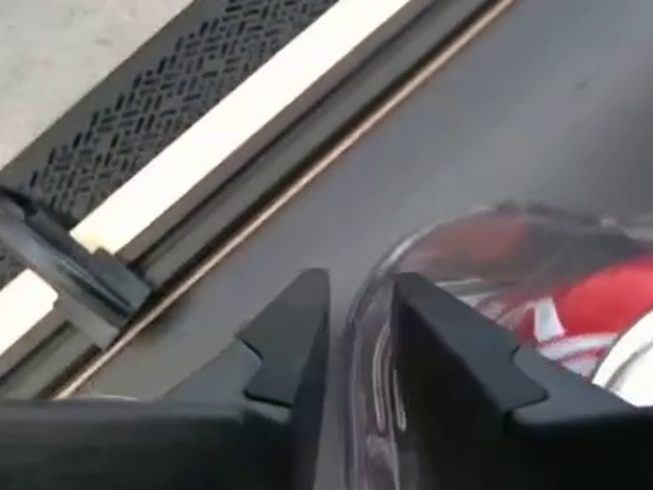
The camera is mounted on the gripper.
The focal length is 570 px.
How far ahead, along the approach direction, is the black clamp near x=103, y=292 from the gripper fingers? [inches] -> 2.7 inches
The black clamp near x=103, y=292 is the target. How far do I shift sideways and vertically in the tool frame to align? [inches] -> 3.1 inches to the left, 1.4 inches down
